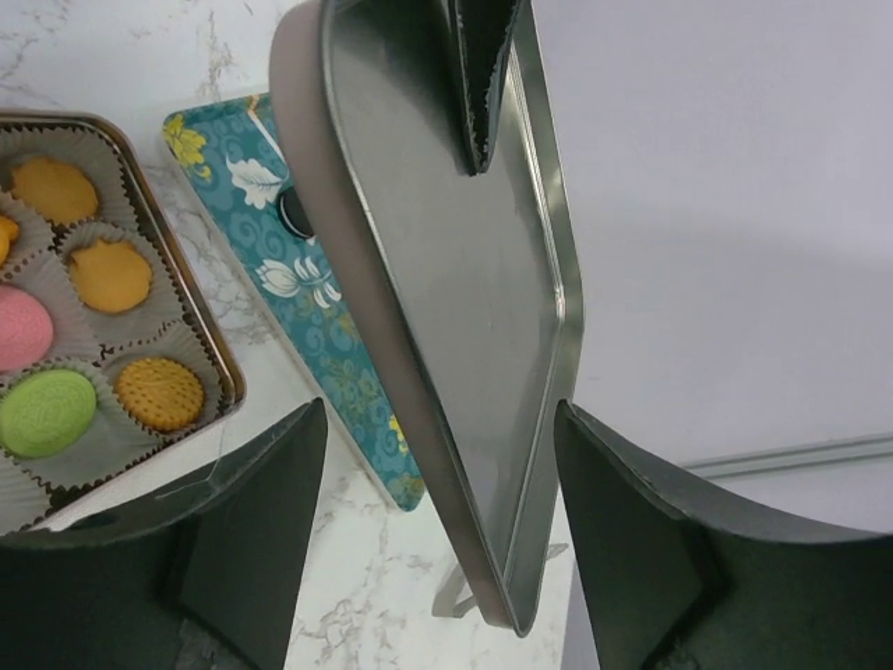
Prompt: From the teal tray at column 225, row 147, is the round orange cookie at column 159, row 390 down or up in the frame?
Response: Down.

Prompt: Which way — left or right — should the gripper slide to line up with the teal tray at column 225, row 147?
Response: Left.

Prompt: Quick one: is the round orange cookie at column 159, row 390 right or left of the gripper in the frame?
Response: Left.

